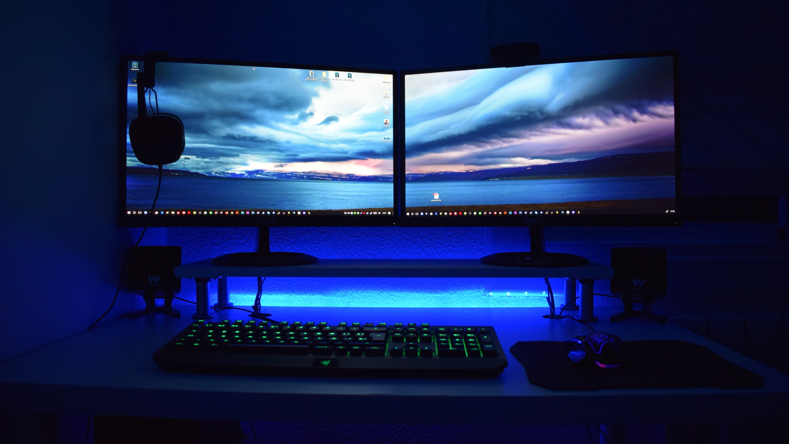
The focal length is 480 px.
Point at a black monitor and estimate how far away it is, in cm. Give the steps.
Position in the image: (265, 146)
Edges: (121, 144), (395, 144)
Apparent size = 395 - 121 = 274 px
Physical size ≈ 52.6 cm
Depth = focal length · physical size / apparent size = 480 · 52.6 / 274 = 92.1 cm
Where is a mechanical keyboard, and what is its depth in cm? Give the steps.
Position in the image: (335, 349)
Edges: (162, 347), (503, 354)
Apparent size = √((503 - 162)² + (354 - 347)²) = 341 px
Physical size ≈ 46.7 cm
Depth = focal length · physical size / apparent size = 480 · 46.7 / 341 = 65.7 cm
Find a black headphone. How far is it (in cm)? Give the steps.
Position in the image: (157, 126)
Edges: (147, 52), (159, 165)
Apparent size = √((159 - 147)² + (165 - 52)²) = 114 px
Physical size ≈ 20.6 cm
Depth = focal length · physical size / apparent size = 480 · 20.6 / 114 = 86.7 cm
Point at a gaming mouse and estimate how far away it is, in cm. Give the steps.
Position in the image: (596, 349)
Edges: (568, 346), (621, 352)
Apparent size = √((621 - 568)² + (352 - 346)²) = 53 px
Physical size ≈ 7.3 cm
Depth = focal length · physical size / apparent size = 480 · 7.3 / 53 = 66.1 cm
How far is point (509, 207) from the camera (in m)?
0.922
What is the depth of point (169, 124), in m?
0.878
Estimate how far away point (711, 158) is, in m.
1.092
